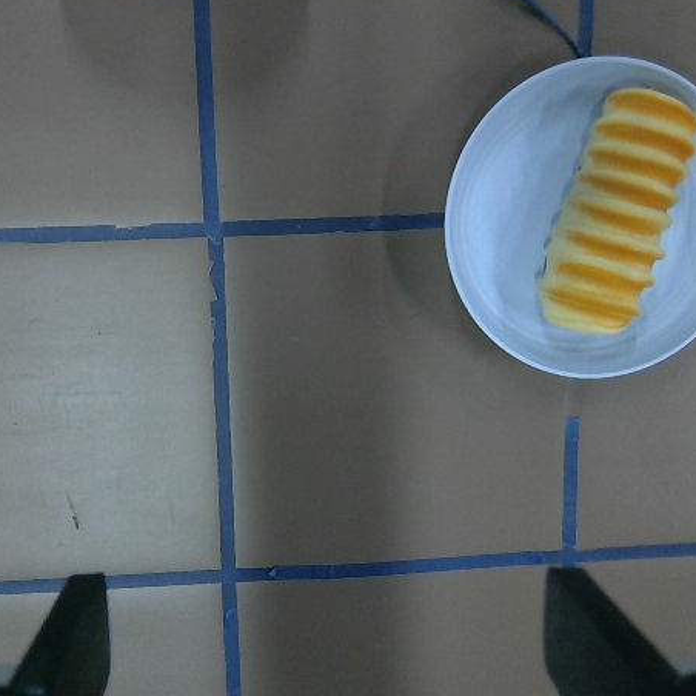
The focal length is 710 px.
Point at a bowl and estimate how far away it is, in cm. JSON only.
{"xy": [516, 165], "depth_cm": 46.4}
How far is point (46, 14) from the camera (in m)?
0.436
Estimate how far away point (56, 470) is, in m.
0.478
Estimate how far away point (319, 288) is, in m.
0.469
